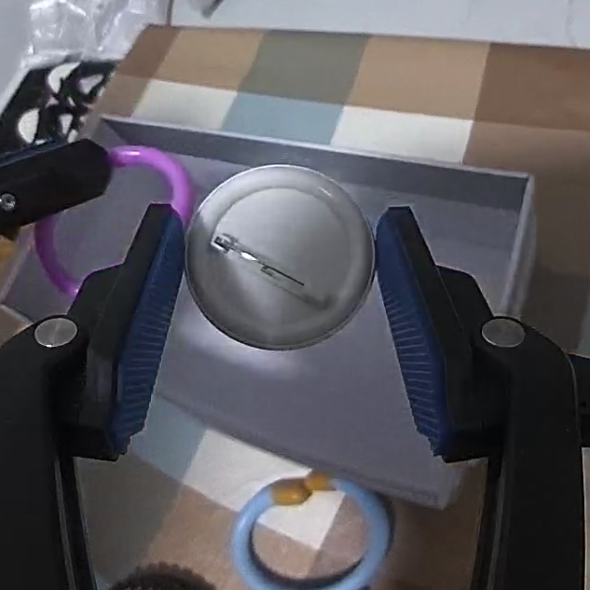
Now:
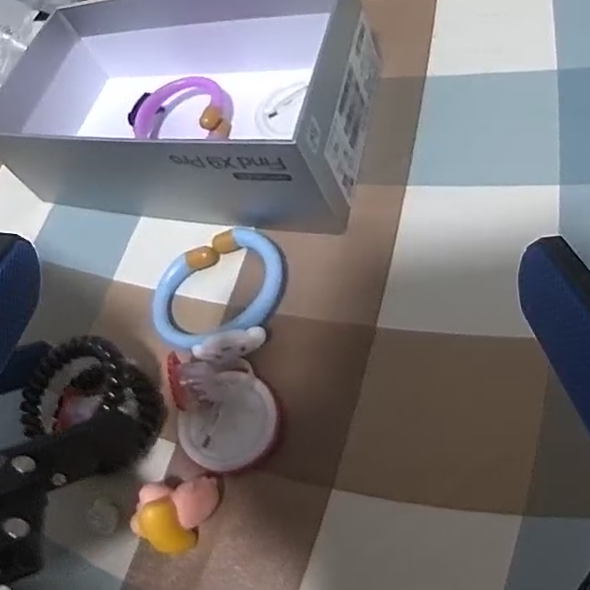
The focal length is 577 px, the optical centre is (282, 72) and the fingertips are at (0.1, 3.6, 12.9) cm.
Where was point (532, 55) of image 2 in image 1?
out of view
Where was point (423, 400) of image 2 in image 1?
out of view
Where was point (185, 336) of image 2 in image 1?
[269, 582]
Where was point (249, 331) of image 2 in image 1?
out of view
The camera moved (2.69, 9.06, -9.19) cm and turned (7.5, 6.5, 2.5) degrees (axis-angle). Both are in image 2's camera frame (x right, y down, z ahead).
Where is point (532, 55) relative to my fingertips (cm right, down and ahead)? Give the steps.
Match in image 1: out of view, so can't triangulate
Depth ≈ 25.1 cm
Right of the camera ≈ 11.7 cm
Down from the camera ≈ -0.8 cm
Offset = (right, down, depth) - fingertips = (11.7, -0.8, 25.1) - (0.1, 3.6, 12.9) = (11.6, -4.4, 12.2) cm
Would the fingertips close on that exact spot? no
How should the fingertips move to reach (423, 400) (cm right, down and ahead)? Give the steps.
Match in image 1: out of view, so can't triangulate
Depth ≈ 16.6 cm
Right of the camera ≈ 4.7 cm
Down from the camera ≈ 10.9 cm
Offset = (right, down, depth) - fingertips = (4.7, 10.9, 16.6) - (0.1, 3.6, 12.9) = (4.6, 7.3, 3.7) cm
Would the fingertips close on that exact spot? no
